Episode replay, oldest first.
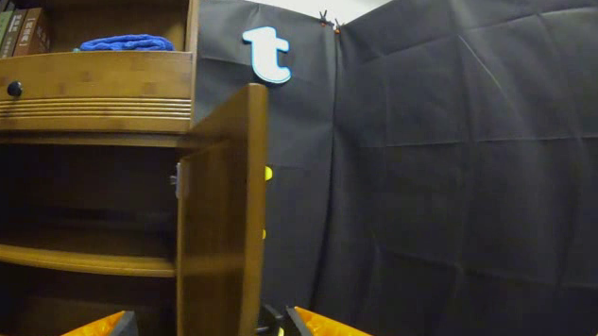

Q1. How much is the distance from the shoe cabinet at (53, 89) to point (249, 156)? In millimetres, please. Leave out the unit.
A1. 387

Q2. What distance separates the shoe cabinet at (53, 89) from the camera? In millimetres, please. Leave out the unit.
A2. 330

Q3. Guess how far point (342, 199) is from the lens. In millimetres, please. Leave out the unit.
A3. 1193

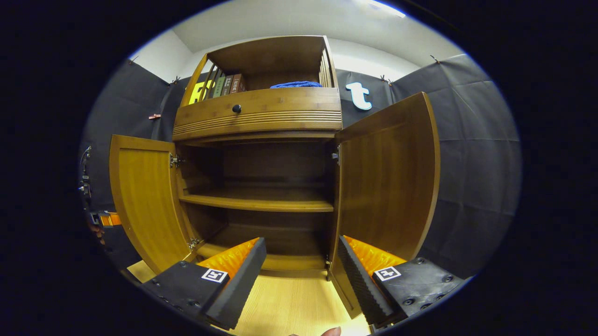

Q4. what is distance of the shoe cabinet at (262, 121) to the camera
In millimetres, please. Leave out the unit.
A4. 370

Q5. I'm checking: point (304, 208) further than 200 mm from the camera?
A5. yep

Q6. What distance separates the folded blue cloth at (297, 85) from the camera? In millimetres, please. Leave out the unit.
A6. 449

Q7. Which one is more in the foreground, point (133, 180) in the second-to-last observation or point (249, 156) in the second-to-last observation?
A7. point (249, 156) in the second-to-last observation

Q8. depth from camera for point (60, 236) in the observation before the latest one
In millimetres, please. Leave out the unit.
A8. 489

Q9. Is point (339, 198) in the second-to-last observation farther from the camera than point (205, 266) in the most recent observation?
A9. yep

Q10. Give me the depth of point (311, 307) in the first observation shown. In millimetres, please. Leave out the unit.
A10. 1220

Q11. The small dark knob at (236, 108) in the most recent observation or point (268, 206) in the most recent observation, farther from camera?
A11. point (268, 206) in the most recent observation

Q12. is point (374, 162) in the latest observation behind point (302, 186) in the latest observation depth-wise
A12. nope

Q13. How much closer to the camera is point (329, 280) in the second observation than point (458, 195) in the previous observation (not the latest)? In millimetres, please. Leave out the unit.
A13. 329

